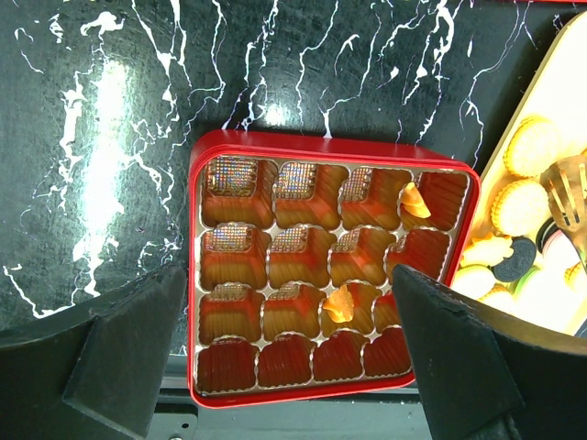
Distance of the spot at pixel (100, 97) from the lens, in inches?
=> 8.3 inches.
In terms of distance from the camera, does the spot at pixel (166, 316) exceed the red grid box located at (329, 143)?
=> No.
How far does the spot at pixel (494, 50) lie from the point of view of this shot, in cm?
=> 25.7 centimetres.
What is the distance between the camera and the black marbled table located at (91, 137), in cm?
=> 21.7 centimetres.
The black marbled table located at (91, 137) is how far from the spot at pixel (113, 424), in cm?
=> 18.2 centimetres.
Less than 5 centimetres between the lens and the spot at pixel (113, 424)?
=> No.
